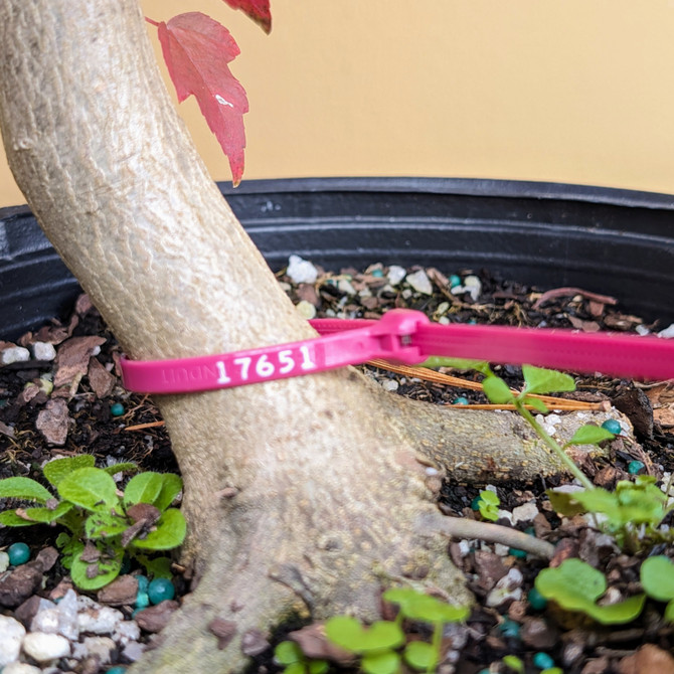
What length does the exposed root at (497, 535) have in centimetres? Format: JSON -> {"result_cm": 1.9}
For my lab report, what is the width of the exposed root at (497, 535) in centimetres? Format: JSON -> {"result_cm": 0.3}
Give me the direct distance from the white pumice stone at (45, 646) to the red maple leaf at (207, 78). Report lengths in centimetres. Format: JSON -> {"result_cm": 10.7}
